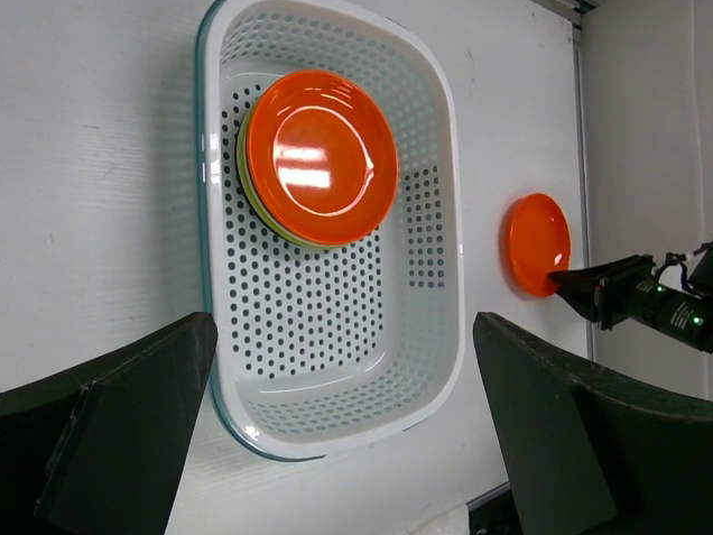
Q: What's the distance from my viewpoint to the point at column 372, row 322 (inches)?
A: 18.4 inches.
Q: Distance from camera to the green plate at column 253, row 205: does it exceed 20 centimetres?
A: Yes.
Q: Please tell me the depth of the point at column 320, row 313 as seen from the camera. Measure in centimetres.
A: 42.6 centimetres.
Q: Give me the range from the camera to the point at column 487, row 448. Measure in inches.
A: 22.6 inches.
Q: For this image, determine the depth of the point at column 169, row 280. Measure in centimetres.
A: 35.6 centimetres.
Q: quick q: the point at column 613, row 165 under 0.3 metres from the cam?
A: No.
